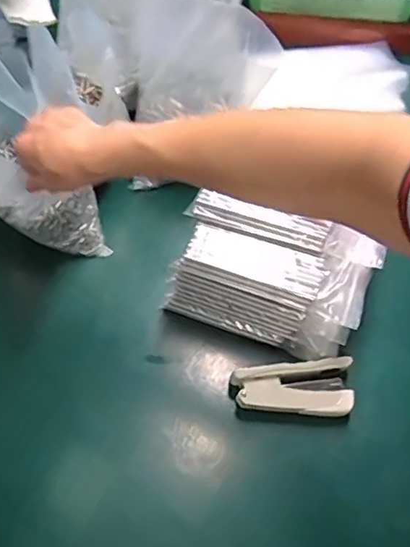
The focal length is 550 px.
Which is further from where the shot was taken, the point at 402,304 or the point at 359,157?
the point at 402,304

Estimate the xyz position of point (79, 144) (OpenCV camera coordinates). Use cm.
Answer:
(-9.9, -10.2, 42.6)

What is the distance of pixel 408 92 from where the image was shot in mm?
801

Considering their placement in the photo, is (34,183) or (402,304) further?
(402,304)

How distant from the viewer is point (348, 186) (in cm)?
33.3

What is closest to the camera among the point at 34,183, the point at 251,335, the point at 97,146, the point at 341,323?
the point at 97,146

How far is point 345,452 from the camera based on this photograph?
1.874 ft

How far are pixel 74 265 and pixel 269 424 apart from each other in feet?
1.16

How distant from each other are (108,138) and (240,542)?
1.261ft

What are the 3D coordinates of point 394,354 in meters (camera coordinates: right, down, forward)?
(0.191, 0.082, 0.590)

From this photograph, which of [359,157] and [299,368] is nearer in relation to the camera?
[359,157]

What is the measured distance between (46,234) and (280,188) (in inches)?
14.14

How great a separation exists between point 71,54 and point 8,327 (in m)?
0.36

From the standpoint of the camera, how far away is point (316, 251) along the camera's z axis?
0.57 metres

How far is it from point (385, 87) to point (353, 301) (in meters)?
0.39

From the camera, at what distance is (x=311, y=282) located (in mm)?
558

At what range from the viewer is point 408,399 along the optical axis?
58.7 centimetres

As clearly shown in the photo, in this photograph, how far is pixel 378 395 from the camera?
1.927ft

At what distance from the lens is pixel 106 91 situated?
61.4cm

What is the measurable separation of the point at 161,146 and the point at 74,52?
304 millimetres

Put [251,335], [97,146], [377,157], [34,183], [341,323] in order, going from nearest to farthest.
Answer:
[377,157] → [97,146] → [34,183] → [341,323] → [251,335]

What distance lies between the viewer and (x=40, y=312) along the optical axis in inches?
29.37

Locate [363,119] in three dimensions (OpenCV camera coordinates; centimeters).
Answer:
(8.8, -8.7, 32.4)
